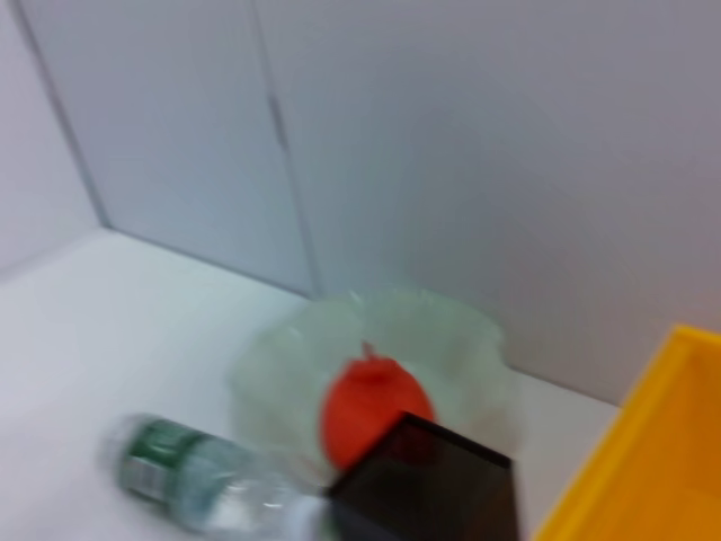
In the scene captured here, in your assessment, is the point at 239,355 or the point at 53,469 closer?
the point at 53,469

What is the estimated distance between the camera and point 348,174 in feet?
1.949

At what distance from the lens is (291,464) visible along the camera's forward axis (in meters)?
0.521

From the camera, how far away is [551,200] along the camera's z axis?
47.3cm

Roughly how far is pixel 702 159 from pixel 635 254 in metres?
0.080

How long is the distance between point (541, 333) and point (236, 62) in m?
0.357

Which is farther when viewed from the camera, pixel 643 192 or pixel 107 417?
pixel 107 417

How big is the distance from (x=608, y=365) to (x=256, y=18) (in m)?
0.396

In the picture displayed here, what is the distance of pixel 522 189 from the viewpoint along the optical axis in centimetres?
48.4

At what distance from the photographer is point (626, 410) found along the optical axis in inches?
14.18

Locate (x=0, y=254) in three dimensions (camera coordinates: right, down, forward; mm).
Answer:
(-455, -22, 854)

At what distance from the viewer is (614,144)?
423mm

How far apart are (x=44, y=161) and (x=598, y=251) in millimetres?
700

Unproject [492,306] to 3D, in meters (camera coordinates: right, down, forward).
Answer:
(0.103, 0.028, 0.560)

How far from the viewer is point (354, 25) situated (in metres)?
0.508

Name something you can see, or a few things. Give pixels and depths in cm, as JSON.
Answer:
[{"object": "pen holder", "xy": [428, 486], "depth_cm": 36.0}, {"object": "bottle", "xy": [192, 486], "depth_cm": 45.8}]

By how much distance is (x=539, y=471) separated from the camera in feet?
1.580

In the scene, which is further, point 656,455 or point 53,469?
point 53,469
